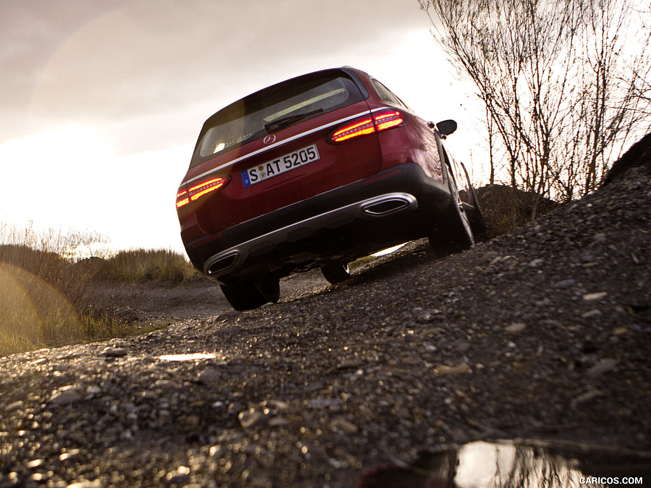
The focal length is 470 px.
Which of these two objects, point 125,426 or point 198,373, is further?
point 198,373

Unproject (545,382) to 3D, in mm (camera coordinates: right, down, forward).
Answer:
(861, 545, 1830)

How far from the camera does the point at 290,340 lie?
290 cm

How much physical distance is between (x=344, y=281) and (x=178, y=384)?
12.2 feet

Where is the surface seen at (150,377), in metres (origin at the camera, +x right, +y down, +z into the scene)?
(-0.84, 0.64, 2.24)

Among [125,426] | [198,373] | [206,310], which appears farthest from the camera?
[206,310]

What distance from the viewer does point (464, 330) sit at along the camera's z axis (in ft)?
8.04

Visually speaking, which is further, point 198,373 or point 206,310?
point 206,310

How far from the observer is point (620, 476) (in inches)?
50.3

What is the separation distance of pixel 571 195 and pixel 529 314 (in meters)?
4.12

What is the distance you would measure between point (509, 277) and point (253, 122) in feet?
7.31

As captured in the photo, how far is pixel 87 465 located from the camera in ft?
4.89

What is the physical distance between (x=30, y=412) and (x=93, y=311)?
16.2 ft

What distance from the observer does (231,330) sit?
11.1 feet

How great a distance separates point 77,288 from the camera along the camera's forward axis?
633cm

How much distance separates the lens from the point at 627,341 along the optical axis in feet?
6.41

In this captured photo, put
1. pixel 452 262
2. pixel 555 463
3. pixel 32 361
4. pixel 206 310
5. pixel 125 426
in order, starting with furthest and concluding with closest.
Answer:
pixel 206 310, pixel 452 262, pixel 32 361, pixel 125 426, pixel 555 463

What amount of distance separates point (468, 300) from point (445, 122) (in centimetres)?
263

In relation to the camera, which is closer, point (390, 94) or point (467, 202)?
point (390, 94)

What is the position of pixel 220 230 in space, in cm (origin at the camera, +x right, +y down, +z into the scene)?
(-83, -11, 368)

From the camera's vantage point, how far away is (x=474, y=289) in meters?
2.97

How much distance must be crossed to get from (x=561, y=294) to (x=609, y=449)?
1243 mm

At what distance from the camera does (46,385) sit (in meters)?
2.17
